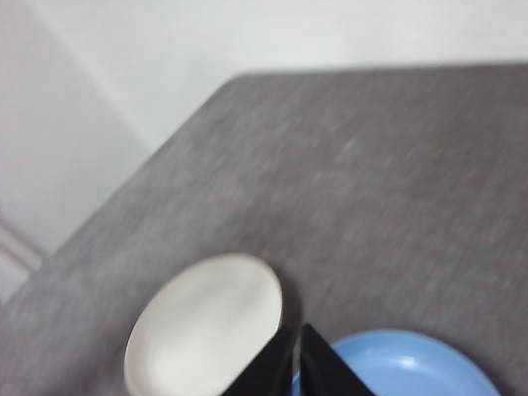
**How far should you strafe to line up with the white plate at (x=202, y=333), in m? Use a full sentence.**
Taken left-right from the claw, the white plate at (x=202, y=333) is located 0.108 m to the left.

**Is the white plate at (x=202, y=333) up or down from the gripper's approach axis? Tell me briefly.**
Move down.

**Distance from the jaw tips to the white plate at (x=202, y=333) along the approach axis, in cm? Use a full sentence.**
The white plate at (x=202, y=333) lies ahead of the gripper tips, along the gripper axis, by 34.5 cm.

